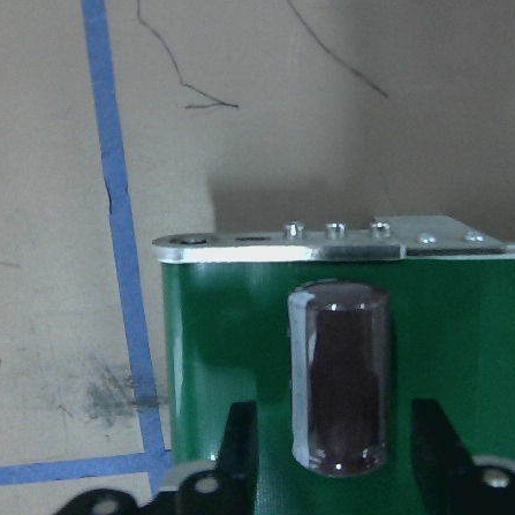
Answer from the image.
**Question:** How far does the capacitor near <340, 318> lie from the point of view of this shot (metres)?
**Answer:** 0.160

**Question:** Determine whether the gripper is lined up with the capacitor near <340, 318> to a tolerance of 0.018 m. True or false?
**Answer:** False.

